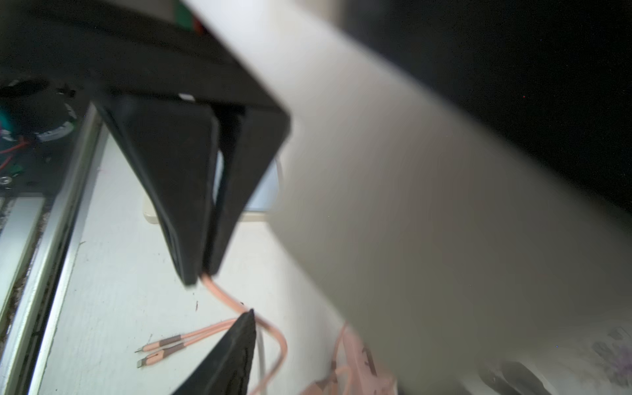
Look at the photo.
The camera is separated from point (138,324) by 0.231 m.
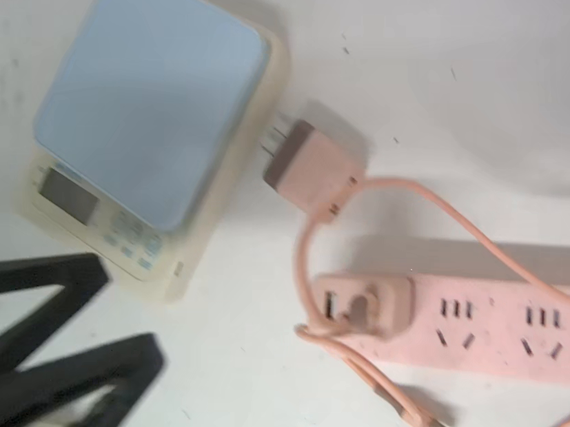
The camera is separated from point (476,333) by 0.216 m.
